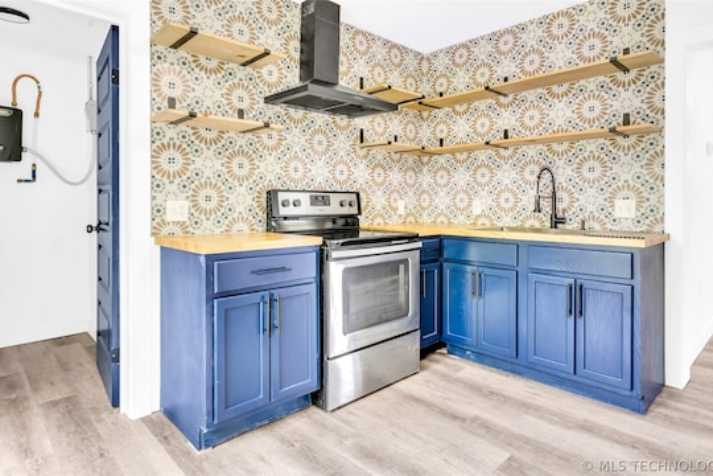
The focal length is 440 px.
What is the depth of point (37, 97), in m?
3.459
